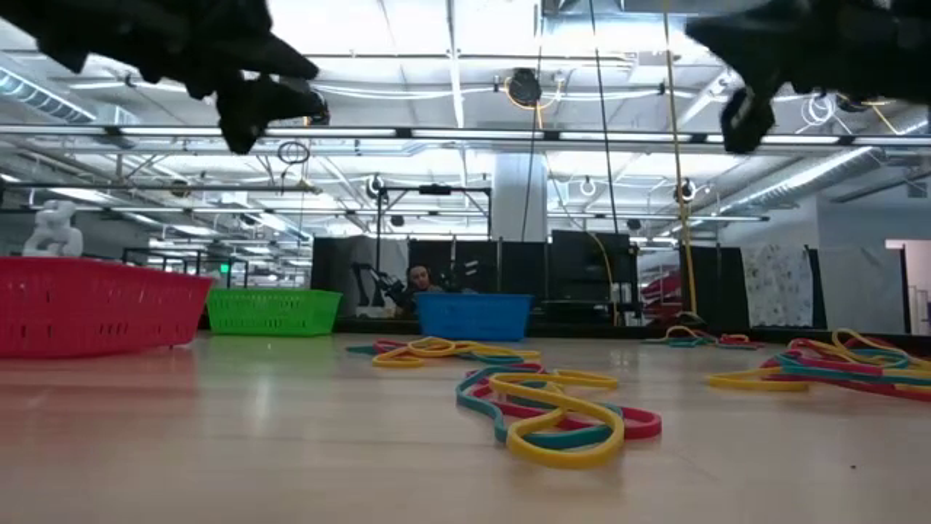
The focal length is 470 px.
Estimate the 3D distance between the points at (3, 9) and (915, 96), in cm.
70.0
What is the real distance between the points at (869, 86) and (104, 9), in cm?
58.0
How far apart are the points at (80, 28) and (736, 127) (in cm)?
55.2
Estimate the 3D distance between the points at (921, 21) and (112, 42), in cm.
60.2
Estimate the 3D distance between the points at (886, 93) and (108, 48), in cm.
60.5
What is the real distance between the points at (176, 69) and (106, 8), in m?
0.06
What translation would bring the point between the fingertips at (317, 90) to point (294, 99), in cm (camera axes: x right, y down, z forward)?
-2.5, 0.1, 1.8
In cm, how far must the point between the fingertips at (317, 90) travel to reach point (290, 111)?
3.2
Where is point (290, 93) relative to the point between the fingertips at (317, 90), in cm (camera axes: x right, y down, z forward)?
-3.0, -0.5, 2.2
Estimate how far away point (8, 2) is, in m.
0.36
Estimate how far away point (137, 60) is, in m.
0.37
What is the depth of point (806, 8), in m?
0.33
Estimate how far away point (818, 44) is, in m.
0.36
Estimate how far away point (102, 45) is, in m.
0.37
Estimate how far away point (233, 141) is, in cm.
42.8
